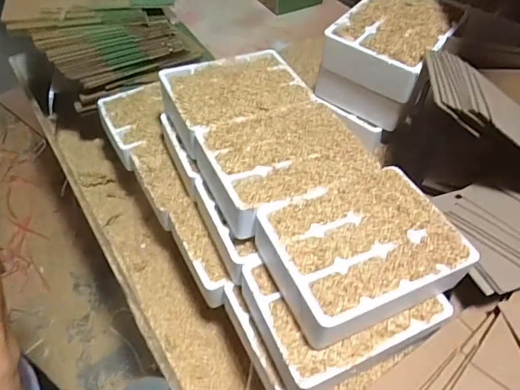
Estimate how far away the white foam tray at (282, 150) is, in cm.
64.7
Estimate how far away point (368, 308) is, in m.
0.522
